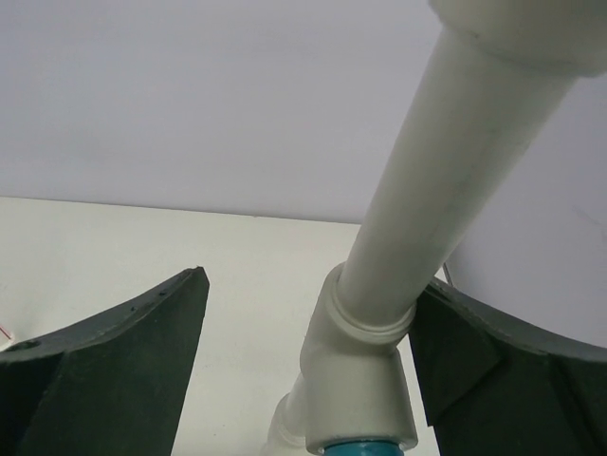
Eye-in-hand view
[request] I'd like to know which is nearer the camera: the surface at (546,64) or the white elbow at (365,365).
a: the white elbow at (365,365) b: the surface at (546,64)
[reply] b
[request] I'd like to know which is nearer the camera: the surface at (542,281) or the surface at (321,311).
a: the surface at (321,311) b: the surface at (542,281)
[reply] a
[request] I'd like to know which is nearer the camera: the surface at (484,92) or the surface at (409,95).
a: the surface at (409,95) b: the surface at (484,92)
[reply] b
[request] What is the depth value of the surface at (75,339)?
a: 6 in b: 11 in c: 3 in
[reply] c
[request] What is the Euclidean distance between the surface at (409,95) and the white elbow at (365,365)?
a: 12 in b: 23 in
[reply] b
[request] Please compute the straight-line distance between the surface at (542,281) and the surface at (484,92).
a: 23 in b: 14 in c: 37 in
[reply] a
